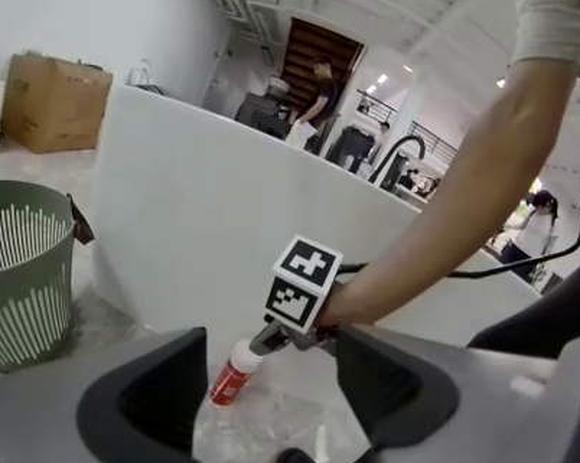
Query: In this picture, how far from the camera is the bottle at (231,372), in centimetres? Don't use digits.
Result: Thirty-eight centimetres.
Query: Now determine: the surface at (410,93) or the surface at (221,45), which is farther from the camera?
Result: The surface at (221,45).
Query: Need to know the nearer one: the surface at (204,62) or the surface at (263,72).
Result: The surface at (204,62).
